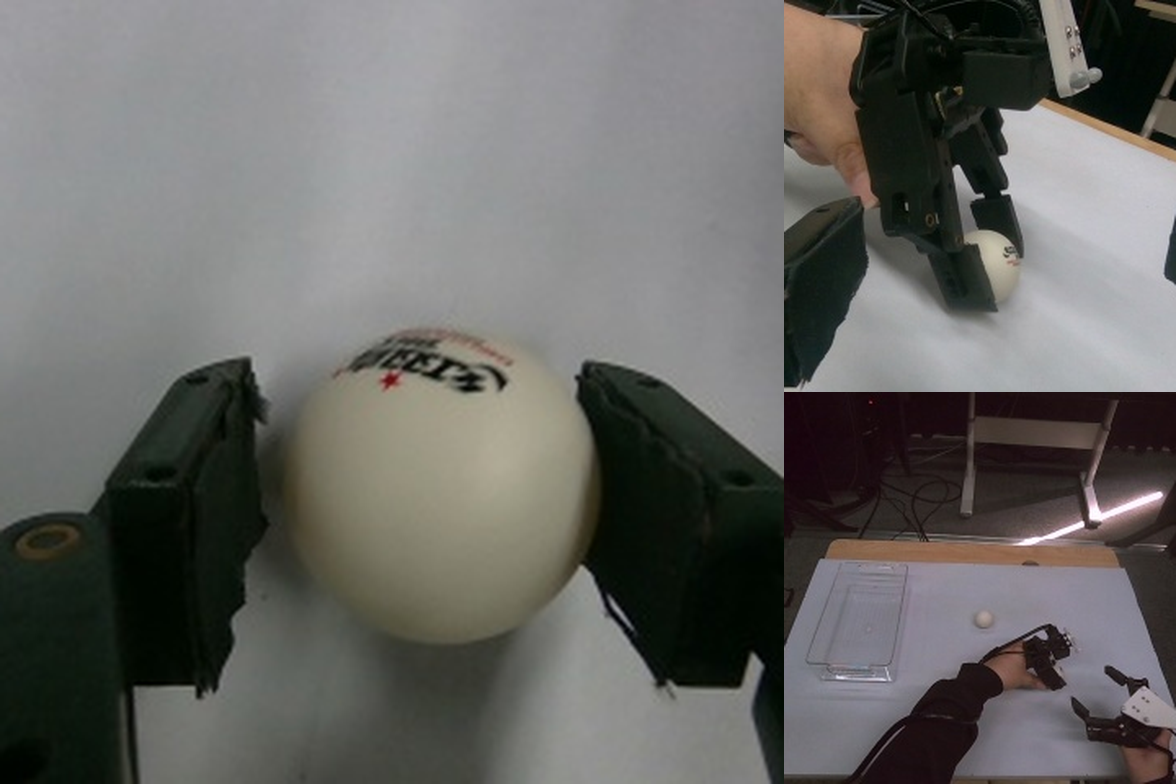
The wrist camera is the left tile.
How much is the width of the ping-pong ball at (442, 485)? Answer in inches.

My estimate is 1.3 in.

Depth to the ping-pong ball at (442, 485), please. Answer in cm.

Somewhere near 6.8 cm.

